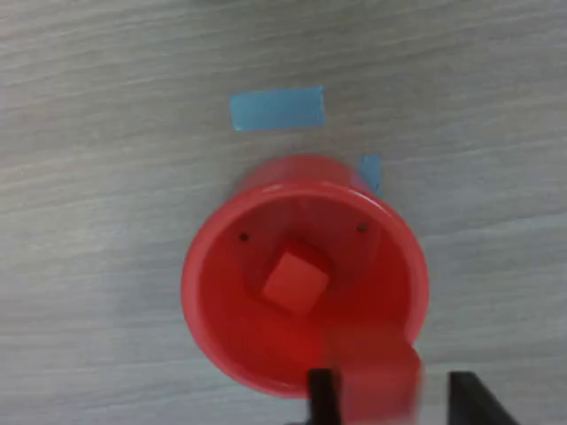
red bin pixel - <221, 300>
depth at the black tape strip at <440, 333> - Not in this picture.
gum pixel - Not in frame.
